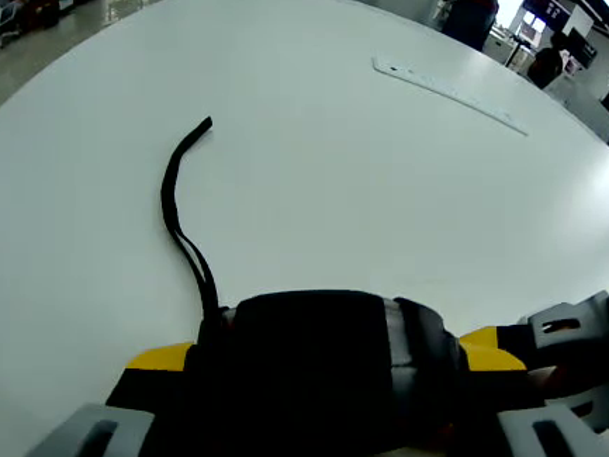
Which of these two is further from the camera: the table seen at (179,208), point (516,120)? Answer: point (516,120)
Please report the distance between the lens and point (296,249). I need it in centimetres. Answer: 17 cm
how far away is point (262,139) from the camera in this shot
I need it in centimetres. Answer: 22 cm
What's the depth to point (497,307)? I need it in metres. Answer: 0.17 m
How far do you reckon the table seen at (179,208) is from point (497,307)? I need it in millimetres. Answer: 223 mm
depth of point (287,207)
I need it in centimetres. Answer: 19 cm
